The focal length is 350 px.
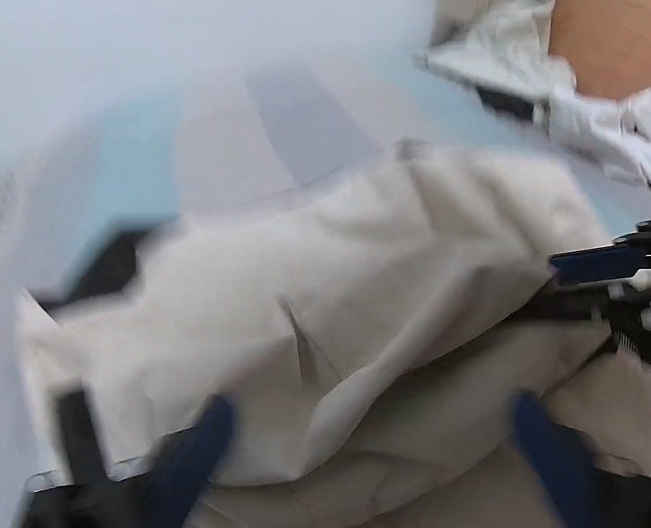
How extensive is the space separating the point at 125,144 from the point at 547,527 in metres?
0.708

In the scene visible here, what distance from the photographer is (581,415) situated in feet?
0.495

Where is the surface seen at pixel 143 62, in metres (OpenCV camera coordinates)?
(-0.431, -0.469, 0.625)

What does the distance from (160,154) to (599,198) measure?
27.13 inches

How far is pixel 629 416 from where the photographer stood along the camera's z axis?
14.1cm

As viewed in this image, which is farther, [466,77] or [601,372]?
[466,77]

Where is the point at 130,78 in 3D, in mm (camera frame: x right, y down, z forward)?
(-464, -437, 635)

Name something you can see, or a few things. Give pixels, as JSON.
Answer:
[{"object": "cream garment", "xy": [330, 293]}]

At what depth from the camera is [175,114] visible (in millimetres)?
585

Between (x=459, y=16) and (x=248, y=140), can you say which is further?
(x=459, y=16)

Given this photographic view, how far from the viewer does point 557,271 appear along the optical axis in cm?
15.1

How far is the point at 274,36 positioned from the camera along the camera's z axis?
2.314 ft

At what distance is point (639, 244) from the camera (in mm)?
126

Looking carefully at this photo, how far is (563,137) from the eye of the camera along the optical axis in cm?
54.4

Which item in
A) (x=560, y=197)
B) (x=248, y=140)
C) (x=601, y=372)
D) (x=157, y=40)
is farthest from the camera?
(x=157, y=40)

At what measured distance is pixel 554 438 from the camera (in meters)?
0.068

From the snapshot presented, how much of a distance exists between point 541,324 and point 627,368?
0.112 m

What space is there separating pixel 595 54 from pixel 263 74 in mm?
934
